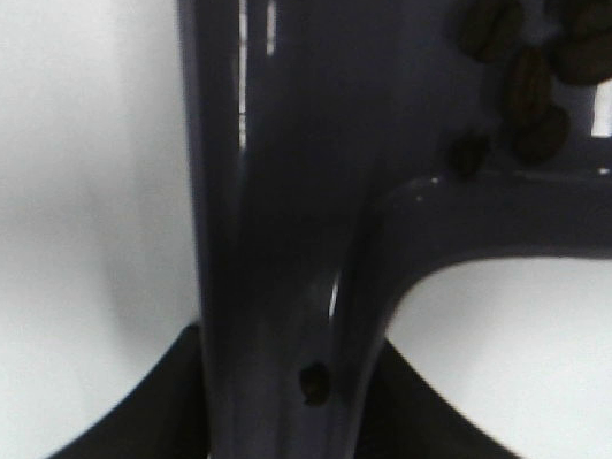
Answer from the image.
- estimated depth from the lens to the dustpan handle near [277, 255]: 4 inches
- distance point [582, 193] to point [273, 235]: 2 inches
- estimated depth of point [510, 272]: 5 inches
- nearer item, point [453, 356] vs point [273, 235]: Point [273, 235]
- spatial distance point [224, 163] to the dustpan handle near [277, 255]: 1 inch
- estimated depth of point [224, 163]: 4 inches
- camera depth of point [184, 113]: 4 inches
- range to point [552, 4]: 3 inches
